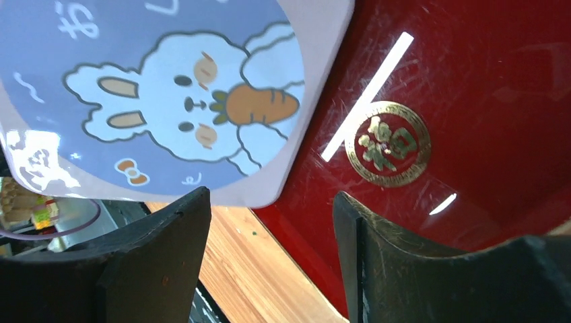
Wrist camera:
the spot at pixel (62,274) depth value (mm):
50
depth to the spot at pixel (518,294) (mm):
36
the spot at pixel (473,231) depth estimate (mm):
165
